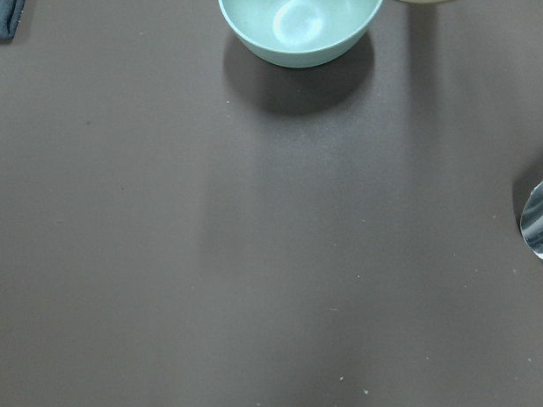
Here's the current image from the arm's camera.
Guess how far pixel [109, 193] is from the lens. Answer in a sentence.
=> The depth at pixel [109, 193] is 35.7 centimeters.
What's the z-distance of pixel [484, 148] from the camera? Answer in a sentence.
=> Seen from the camera, pixel [484, 148] lies at a depth of 33.0 centimeters.
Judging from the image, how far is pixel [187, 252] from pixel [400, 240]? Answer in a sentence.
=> The vector from pixel [187, 252] to pixel [400, 240] has a length of 17.2 centimeters.
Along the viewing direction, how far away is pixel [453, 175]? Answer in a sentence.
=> Pixel [453, 175] appears at a camera distance of 32.7 centimeters.
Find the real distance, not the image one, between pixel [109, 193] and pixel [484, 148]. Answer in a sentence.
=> In the real scene, pixel [109, 193] and pixel [484, 148] are separated by 31.9 centimeters, point to point.
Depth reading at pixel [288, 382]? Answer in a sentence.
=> From the lens, pixel [288, 382] is about 30.4 centimeters away.
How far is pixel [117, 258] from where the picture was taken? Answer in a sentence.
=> Pixel [117, 258] is at a depth of 34.2 centimeters.
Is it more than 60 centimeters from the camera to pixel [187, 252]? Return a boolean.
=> false
